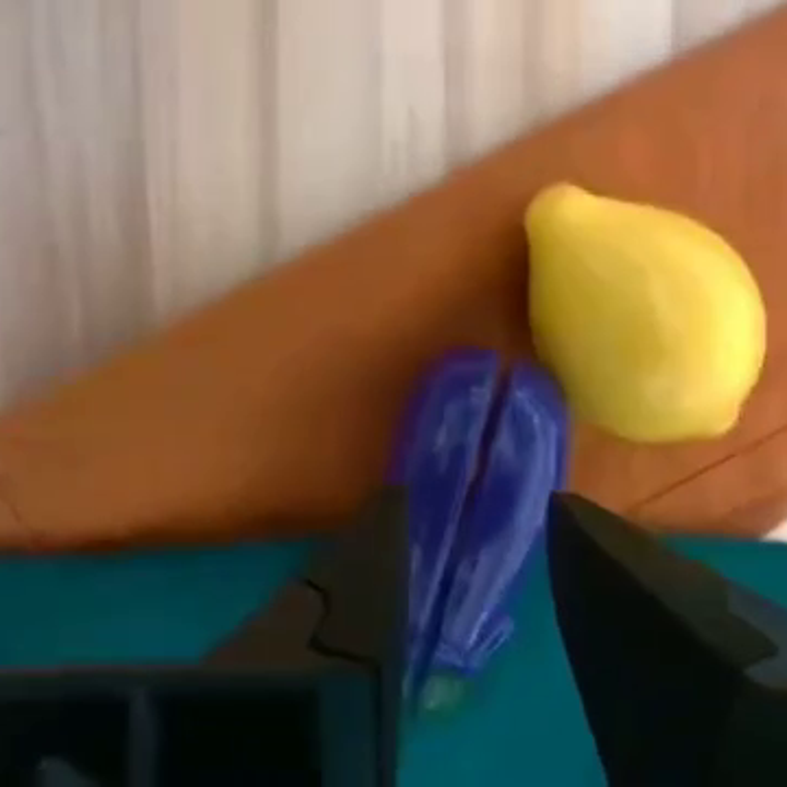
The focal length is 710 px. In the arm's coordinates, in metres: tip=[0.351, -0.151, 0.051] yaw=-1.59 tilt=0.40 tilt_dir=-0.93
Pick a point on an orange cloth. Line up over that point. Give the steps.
Orange cloth: at (213, 440)
Where the gripper would land: (426, 491)
Offset right in the picture ~ -0.035 m
Offset up in the picture ~ 0.008 m
Picture right, in the arm's axes = (cos(yaw), sin(yaw)) = (cos(-1.59), sin(-1.59)) = (-0.019, -1.000)
Picture up, in the arm's axes = (-sin(yaw), cos(yaw)) = (1.000, -0.019)
Move = offset right * picture right + offset up * picture up = -0.035 * (-0.019, -1.000) + 0.008 * (1.000, -0.019) = (0.009, 0.035) m
New position = tip + move = (0.351, -0.151) + (0.009, 0.035) = (0.360, -0.116) m
Length of the move = sqrt(0.009**2 + 0.035**2) = 0.036 m
Lined up before moving (within 0.02 m)? 0.036 >= 0.02, so no
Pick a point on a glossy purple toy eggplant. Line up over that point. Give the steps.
Glossy purple toy eggplant: at (479, 462)
Where the gripper would land: (426, 491)
Offset right in the picture ~ 0.011 m
Offset up in the picture ~ 0.005 m
Picture right, in the arm's axes = (cos(yaw), sin(yaw)) = (cos(-1.59), sin(-1.59)) = (-0.019, -1.000)
Picture up, in the arm's axes = (-sin(yaw), cos(yaw)) = (1.000, -0.019)
Move = offset right * picture right + offset up * picture up = 0.011 * (-0.019, -1.000) + 0.005 * (1.000, -0.019) = (0.005, -0.011) m
New position = tip + move = (0.351, -0.151) + (0.005, -0.011) = (0.356, -0.162) m
Length of the move = sqrt(0.005**2 + (-0.011)**2) = 0.012 m
Lined up before moving (within 0.02 m)? 0.012 < 0.02, so yes
